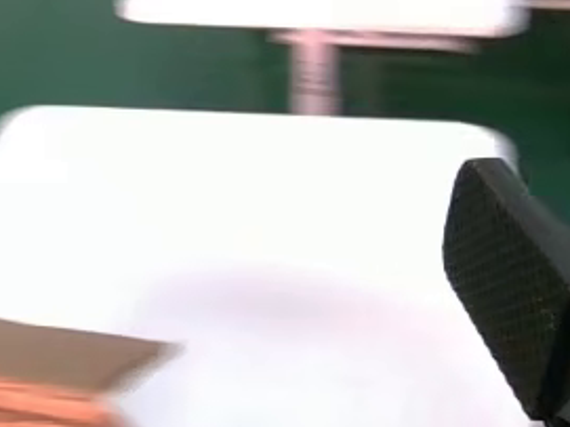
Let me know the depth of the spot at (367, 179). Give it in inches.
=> Roughly 40in.
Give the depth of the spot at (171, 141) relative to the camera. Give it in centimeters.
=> Roughly 106cm.
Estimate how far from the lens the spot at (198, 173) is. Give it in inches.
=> 40in.
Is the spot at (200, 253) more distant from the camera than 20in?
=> Yep.
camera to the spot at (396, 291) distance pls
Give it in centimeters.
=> The camera is 88cm from the spot at (396, 291).
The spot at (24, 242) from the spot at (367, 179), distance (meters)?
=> The distance is about 0.37m.
